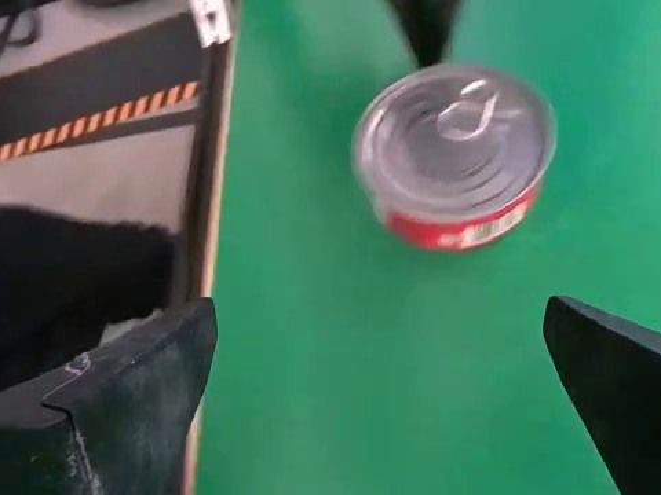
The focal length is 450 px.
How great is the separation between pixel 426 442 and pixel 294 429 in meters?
0.058

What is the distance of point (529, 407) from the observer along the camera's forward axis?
0.175 metres

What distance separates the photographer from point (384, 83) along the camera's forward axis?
0.273 m

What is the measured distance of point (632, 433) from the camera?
77 millimetres

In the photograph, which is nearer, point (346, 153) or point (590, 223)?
point (590, 223)

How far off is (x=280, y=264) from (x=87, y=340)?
12.0 cm

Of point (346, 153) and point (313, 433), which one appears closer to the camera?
point (313, 433)

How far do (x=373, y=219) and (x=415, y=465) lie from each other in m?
0.117

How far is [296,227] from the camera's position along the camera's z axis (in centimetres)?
24.5

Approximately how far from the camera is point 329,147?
0.865 ft

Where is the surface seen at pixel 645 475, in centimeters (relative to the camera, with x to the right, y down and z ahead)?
(5.5, 4.0, 7.5)

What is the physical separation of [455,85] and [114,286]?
0.707 feet

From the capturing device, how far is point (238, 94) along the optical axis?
0.308 meters

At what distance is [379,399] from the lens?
0.193m

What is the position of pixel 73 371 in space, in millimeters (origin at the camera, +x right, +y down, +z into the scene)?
(-39, 19, 70)

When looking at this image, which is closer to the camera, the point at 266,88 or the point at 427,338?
the point at 427,338

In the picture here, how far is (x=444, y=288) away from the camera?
0.676 feet

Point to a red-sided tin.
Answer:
(456,156)
